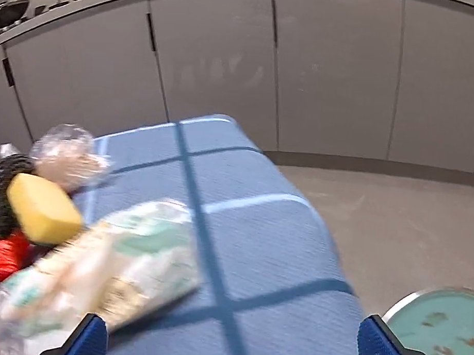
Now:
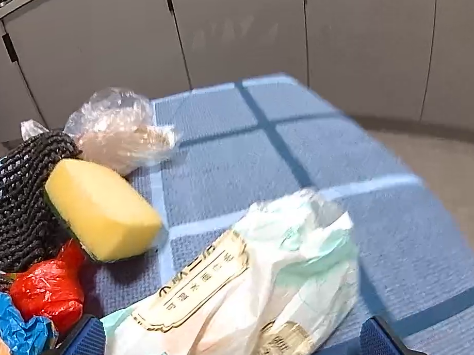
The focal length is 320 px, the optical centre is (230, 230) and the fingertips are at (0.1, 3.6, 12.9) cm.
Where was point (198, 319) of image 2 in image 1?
[67, 268]
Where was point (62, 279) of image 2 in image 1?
[8, 251]
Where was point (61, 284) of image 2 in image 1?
[7, 254]
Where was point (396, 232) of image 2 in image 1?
[257, 236]
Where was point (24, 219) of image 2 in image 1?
out of view
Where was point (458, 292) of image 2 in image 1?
[298, 283]
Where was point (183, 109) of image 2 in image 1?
[127, 142]
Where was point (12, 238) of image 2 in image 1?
out of view
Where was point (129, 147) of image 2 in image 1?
[73, 170]
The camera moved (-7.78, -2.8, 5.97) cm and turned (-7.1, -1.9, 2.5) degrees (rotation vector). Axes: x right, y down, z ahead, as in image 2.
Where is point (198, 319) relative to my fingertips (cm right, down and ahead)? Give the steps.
Same point in image 1: (67, 268)
Lens distortion: too large to triangulate
Depth ≈ 11.4 cm
Right of the camera = (x - centre x) * depth / focal length = (198 - 230) * 11.4 / 320 = -1.1 cm
Down from the camera = (y - centre y) * depth / focal length = (319 - 230) * 11.4 / 320 = 3.2 cm
Offset = (right, down, depth) - fingertips = (-1.1, 3.2, 11.4) - (0.1, 3.6, 12.9) = (-1.2, -0.4, -1.5) cm
Between the fingers? yes
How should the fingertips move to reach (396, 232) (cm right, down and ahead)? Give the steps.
Same point in image 1: (257, 236)
Lens distortion: too large to triangulate
Depth ≈ 18.4 cm
Right of the camera ≈ 10.6 cm
Down from the camera ≈ 0.1 cm
Offset = (right, down, depth) - fingertips = (10.6, 0.1, 18.4) - (0.1, 3.6, 12.9) = (10.5, -3.5, 5.5) cm
Between the fingers? no
